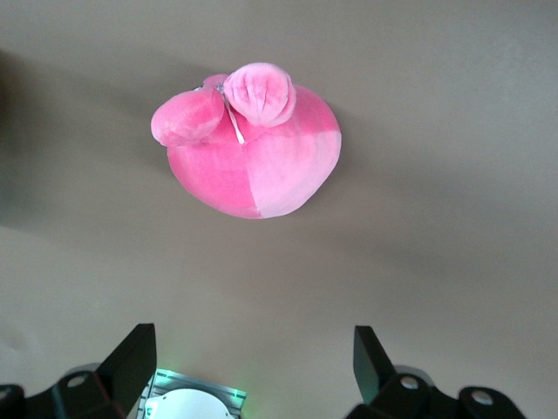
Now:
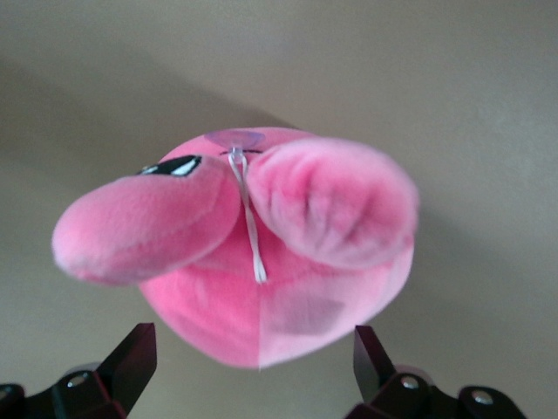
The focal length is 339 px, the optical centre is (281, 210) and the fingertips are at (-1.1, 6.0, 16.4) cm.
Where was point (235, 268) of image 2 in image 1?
[229, 140]
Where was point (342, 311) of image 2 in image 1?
[288, 158]
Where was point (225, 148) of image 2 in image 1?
[214, 84]
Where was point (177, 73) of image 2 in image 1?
[179, 59]
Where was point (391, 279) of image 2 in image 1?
[319, 145]
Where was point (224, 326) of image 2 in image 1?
[229, 173]
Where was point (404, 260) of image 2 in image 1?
[328, 137]
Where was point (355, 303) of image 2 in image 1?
[293, 152]
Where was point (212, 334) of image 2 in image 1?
[226, 182]
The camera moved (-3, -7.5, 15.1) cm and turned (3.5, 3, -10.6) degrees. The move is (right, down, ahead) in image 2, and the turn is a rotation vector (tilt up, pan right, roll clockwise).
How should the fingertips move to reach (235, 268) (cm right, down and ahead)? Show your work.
In image 1: (229, 140)
Lens distortion: small
With the camera's turn undone = (229, 140) rotated by (-3.5, -3, 10.6) degrees = (223, 151)
Shift in y = 151 − 268 = -117 px
Pixels from centre = 151 − 210 = -59 px
Depth = (focal length × move down − pixels from centre × move ahead) / shift = (339 × (-7.5) − (-59) × 15.1) / (-117) = (-2542.5 − (-890.9)) / (-117) = -1651.6 / (-117) = 14.1 cm
Right of the camera = (x − centre x) × depth / focal length = (235 − 281) × 14.1 / 339 = -1.9 cm
Down from the camera = (y − centre y) × depth / focal length = (268 − 210) × 14.1 / 339 = 2.4 cm
Offset = (right, down, depth) − fingertips = (-1.9, 2.4, 14.1) − (-1.1, 6.0, 16.4) = (-0.8, -3.6, -2.3) cm
Would the fingertips close on that exact spot? no
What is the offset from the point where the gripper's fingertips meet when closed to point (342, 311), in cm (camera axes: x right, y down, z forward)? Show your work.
In image 1: (288, 158)
Lens distortion: small
With the camera's turn undone = (288, 158) rotated by (-3.5, -3, 10.6) degrees = (278, 179)
Shift in y = 179 − 311 = -132 px
Pixels from centre = 179 − 210 = -31 px
Depth = (focal length × move down − pixels from centre × move ahead) / shift = (339 × (-7.5) − (-31) × 15.1) / (-132) = (-2542.5 − (-468.1)) / (-132) = -2074.4 / (-132) = 15.7 cm
Right of the camera = (x − centre x) × depth / focal length = (342 − 281) × 15.7 / 339 = 2.8 cm
Down from the camera = (y − centre y) × depth / focal length = (311 − 210) × 15.7 / 339 = 4.7 cm
Offset = (right, down, depth) − fingertips = (2.8, 4.7, 15.7) − (-1.1, 6.0, 16.4) = (3.9, -1.3, -0.7) cm
Would the fingertips close on that exact spot? maybe
